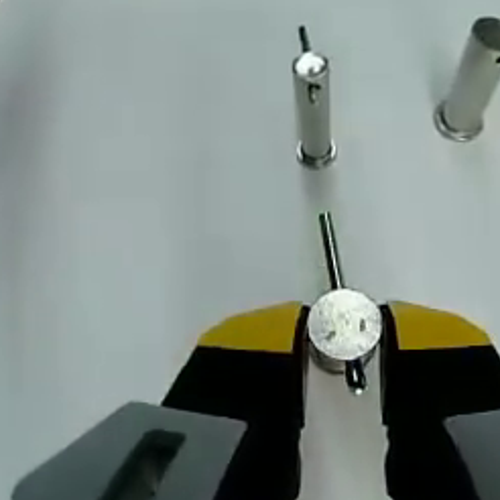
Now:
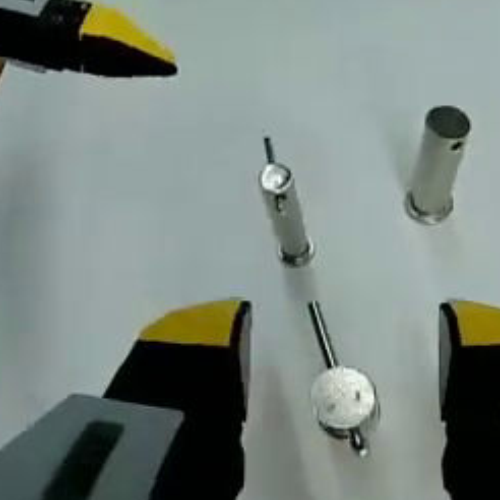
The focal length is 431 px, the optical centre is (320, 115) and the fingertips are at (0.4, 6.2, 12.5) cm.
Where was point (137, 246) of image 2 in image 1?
[147, 139]
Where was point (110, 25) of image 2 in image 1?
out of view
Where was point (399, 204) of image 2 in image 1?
[428, 117]
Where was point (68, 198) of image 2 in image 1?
[77, 86]
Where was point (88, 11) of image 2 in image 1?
out of view
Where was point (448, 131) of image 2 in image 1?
[495, 42]
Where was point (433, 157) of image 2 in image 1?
[473, 69]
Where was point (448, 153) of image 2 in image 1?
[491, 66]
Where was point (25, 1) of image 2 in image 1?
out of view
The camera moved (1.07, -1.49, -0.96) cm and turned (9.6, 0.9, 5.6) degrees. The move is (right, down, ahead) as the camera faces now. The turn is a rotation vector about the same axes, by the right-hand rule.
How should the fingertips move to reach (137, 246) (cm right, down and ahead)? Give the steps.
Same point in image 1: (147, 139)
Lens distortion: too large to triangulate
Depth by eye ≈ 21.1 cm
Right of the camera ≈ -10.0 cm
Down from the camera ≈ 7.1 cm
Offset = (right, down, depth) − fingertips = (-10.0, 7.1, 21.1) − (0.4, 6.2, 12.5) = (-10.4, 0.9, 8.6) cm
Would the fingertips close on that exact spot? no
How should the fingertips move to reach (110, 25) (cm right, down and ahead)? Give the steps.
Same point in image 1: out of view, so can't triangulate
Depth by eye ≈ 16.8 cm
Right of the camera ≈ -9.1 cm
Down from the camera ≈ -3.9 cm
Offset = (right, down, depth) − fingertips = (-9.1, -3.9, 16.8) − (0.4, 6.2, 12.5) = (-9.5, -10.1, 4.3) cm
Would the fingertips close on that exact spot? no
